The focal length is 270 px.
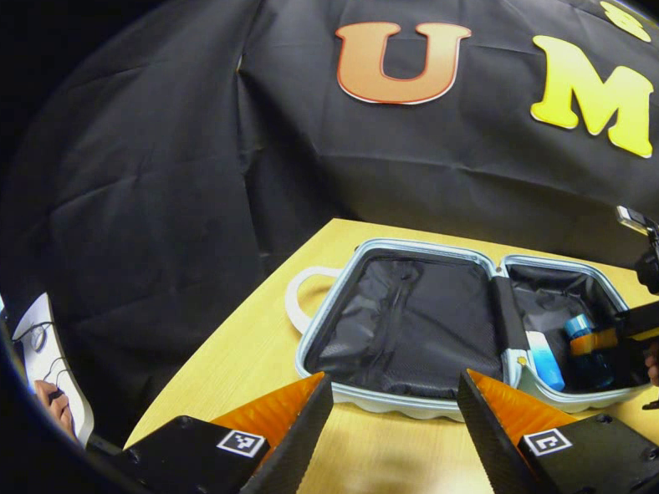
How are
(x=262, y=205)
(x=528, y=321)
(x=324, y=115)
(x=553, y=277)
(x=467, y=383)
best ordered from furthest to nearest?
(x=262, y=205), (x=324, y=115), (x=553, y=277), (x=528, y=321), (x=467, y=383)

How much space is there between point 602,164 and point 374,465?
73.9 centimetres

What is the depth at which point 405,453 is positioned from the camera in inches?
6.83

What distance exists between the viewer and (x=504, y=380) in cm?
18.3

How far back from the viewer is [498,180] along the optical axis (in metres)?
0.48

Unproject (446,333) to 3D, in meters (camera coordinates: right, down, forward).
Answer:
(0.131, 0.114, 0.271)

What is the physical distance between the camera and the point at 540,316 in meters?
0.30

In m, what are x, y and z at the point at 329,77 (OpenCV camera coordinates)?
(-0.036, -0.472, 0.540)

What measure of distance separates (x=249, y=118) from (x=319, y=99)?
0.20 metres

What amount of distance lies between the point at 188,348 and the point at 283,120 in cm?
80.4

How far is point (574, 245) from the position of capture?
1.494ft

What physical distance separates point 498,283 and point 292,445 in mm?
348

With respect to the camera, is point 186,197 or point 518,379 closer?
point 518,379

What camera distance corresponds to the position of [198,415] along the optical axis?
22.0cm

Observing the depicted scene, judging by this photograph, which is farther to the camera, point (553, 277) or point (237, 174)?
point (237, 174)

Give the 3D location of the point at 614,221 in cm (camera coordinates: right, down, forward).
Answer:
(66.2, -9.6, 36.3)

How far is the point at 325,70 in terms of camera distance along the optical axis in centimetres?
53.3

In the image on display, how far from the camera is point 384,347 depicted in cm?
27.0

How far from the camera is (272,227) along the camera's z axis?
80.1 cm

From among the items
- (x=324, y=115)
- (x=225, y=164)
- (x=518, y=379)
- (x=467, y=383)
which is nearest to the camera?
(x=467, y=383)

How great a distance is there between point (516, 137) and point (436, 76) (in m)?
0.24

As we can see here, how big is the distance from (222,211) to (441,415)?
2.359 ft

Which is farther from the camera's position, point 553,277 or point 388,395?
point 553,277
